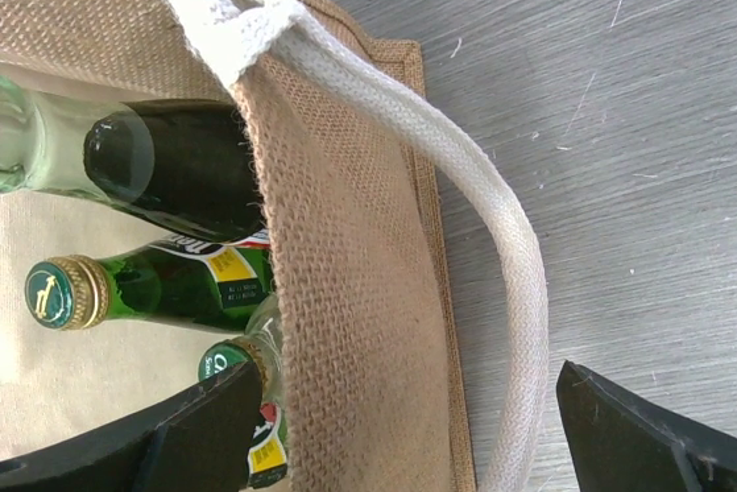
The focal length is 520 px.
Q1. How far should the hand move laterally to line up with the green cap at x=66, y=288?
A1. 12.2 cm to the left

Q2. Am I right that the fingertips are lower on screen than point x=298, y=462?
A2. no

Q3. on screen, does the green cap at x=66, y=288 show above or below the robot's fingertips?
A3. above

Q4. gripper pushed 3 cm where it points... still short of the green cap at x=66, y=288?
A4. yes

